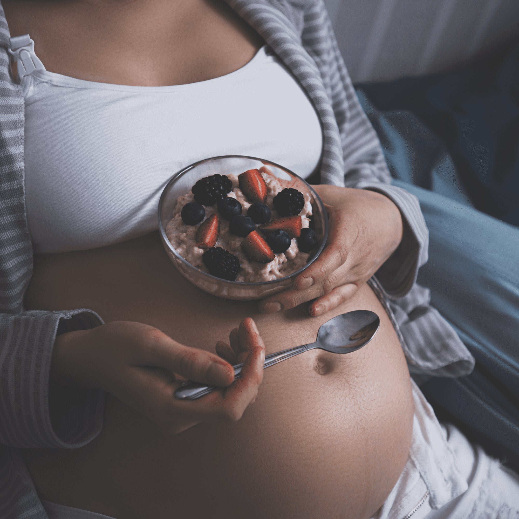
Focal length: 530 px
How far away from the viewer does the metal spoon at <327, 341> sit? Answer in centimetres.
43.6 cm.
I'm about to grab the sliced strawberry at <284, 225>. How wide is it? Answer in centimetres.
1.7 cm.
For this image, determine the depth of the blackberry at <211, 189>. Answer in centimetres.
41.0 cm.
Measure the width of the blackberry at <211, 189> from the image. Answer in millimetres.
21 mm.
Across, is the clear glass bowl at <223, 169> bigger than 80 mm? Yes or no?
Yes.
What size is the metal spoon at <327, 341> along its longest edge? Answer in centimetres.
18.1 cm.
